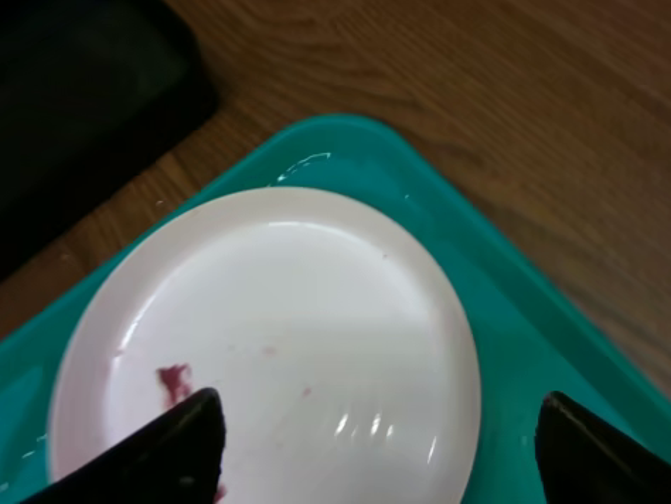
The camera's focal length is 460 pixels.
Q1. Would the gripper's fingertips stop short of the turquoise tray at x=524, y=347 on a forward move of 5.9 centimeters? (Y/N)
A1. Y.

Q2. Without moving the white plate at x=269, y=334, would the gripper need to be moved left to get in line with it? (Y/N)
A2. Y.

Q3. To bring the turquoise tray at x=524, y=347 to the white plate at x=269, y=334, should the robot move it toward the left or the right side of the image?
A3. Left.

